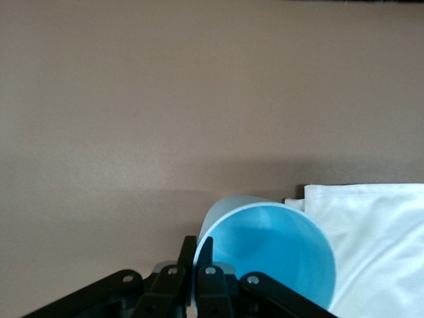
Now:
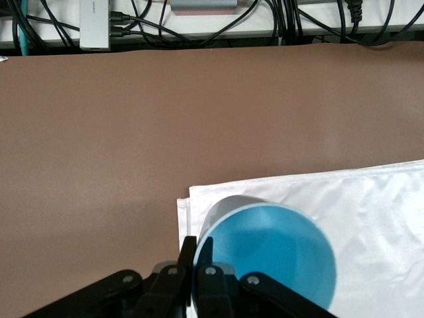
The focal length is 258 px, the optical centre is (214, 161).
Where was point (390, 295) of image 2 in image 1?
out of view
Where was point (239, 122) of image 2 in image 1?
[375, 105]
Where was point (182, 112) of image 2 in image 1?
[300, 85]
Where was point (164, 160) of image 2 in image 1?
[272, 146]
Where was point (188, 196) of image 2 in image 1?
[302, 197]
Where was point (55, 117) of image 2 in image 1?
[135, 76]
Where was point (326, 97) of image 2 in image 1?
out of view
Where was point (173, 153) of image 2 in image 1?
[284, 138]
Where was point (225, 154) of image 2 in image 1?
[353, 147]
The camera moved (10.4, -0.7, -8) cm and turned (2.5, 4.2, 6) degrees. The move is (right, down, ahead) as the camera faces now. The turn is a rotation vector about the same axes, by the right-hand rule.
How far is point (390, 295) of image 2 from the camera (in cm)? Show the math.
In image 1: out of view, so can't triangulate
Depth by eye ≈ 34.2 cm
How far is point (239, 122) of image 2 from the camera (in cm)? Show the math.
In image 1: (375, 105)
Lens distortion: small
With the camera's turn undone = (375, 105) rotated by (-2.5, -4.2, -6) degrees = (343, 104)
Parallax in x = 343 − 239 = 104 px
Pixels from centre = 343 − 214 = 129 px
Depth = (focal length × move right − pixels from centre × move ahead) / parallax = (258 × 10.4 − 129 × (-8)) / 104 = (2683.2 − (-1032)) / 104 = 3715.2 / 104 = 35.7 cm
